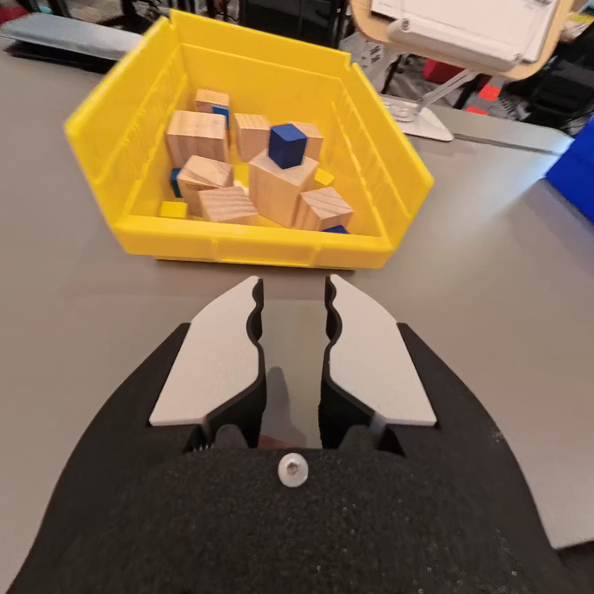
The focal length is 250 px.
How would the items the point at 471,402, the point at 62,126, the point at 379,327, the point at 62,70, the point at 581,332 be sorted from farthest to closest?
1. the point at 62,70
2. the point at 62,126
3. the point at 581,332
4. the point at 379,327
5. the point at 471,402

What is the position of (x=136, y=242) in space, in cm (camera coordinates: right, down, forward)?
(-11.1, -3.8, 17.2)

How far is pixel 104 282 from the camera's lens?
19.4 cm

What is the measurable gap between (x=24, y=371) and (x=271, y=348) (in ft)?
0.499

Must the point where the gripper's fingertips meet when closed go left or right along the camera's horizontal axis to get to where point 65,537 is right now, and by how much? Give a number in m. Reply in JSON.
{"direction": "left", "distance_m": 0.039}

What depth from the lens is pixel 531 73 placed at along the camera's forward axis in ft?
1.316

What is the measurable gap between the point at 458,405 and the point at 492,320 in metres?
0.235

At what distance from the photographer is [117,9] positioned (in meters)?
2.642

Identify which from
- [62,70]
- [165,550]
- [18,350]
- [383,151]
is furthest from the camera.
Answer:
[62,70]

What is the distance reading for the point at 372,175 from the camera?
235mm

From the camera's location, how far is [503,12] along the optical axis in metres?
0.356

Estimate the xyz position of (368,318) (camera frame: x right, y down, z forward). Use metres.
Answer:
(0.027, 0.008, 0.095)

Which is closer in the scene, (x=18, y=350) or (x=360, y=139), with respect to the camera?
(x=18, y=350)

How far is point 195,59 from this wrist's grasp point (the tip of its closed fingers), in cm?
34.3

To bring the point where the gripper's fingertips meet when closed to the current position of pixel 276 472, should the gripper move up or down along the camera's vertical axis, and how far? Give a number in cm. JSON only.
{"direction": "down", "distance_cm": 4.4}

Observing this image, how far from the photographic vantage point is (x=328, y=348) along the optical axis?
82 millimetres

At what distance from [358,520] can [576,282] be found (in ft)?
1.401

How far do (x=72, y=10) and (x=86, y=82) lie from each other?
12.328ft

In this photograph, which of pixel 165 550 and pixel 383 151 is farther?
pixel 383 151

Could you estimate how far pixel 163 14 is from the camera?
7.670 feet

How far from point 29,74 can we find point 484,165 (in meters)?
0.730

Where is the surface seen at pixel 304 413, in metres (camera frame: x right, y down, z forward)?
(0.005, 0.078, 0.167)

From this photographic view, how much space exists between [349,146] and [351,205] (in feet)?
0.250

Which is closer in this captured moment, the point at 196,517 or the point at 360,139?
the point at 196,517

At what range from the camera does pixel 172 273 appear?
0.689 feet

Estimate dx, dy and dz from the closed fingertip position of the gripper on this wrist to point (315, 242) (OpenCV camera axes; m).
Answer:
(0.016, -0.032, 0.046)

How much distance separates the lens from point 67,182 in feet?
0.805
